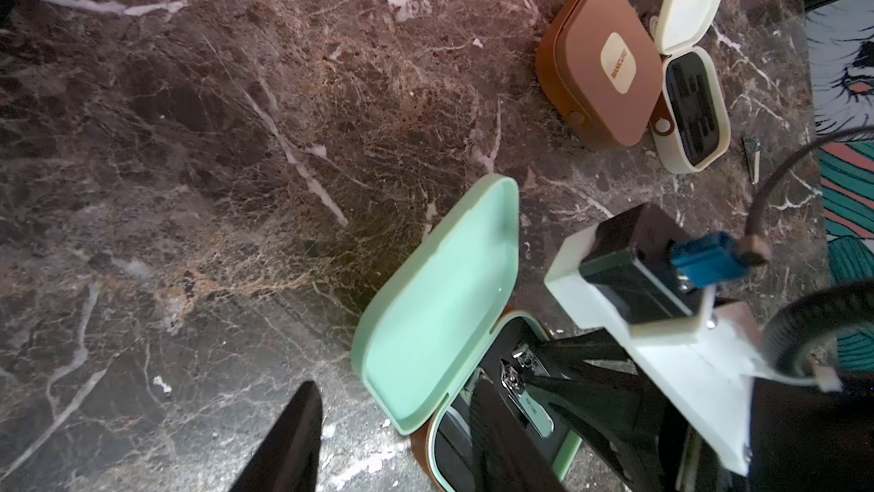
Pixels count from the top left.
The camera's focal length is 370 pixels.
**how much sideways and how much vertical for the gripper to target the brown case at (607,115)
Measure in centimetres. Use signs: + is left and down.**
-16.5, -1.0

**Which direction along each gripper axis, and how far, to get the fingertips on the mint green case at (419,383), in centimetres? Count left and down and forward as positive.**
-1.3, 7.9, 6.4

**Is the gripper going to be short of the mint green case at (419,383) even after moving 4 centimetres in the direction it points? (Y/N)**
Y.

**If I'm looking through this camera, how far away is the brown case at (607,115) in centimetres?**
28.1

